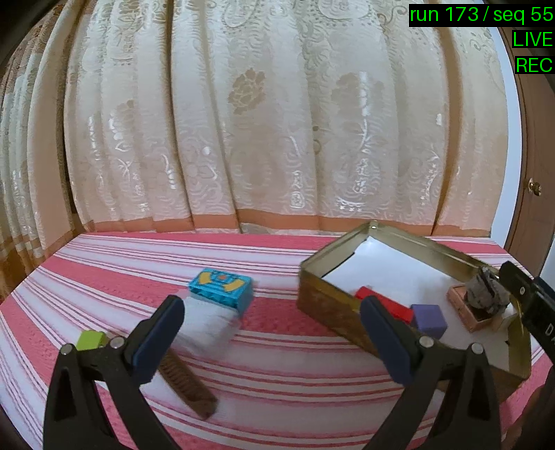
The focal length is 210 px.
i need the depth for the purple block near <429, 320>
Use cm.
The camera is 15.8 cm from the purple block near <429, 320>.
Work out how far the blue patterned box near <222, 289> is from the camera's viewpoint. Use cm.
I'd say 21.4 cm.
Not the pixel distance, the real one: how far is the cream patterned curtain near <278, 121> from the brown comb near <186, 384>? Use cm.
It's about 35.6 cm.
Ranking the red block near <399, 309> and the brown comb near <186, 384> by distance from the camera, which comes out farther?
The red block is more distant.
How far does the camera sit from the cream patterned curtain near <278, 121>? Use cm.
It's about 30.2 cm away.
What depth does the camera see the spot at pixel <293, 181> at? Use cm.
35.3 cm.
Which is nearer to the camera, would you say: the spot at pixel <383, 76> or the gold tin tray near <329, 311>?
The gold tin tray near <329, 311> is the nearer one.
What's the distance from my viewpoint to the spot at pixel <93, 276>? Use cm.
Roughly 26.5 cm from the viewpoint.
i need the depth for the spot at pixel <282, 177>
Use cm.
It's about 35.3 cm away.
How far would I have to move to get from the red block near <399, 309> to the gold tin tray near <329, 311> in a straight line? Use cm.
I get 6.9 cm.
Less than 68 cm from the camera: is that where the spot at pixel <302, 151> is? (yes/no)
yes
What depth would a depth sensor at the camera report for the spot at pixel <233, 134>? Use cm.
The spot at pixel <233, 134> sits about 35.2 cm away.
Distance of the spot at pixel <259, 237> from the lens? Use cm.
The spot at pixel <259, 237> sits about 38.9 cm away.
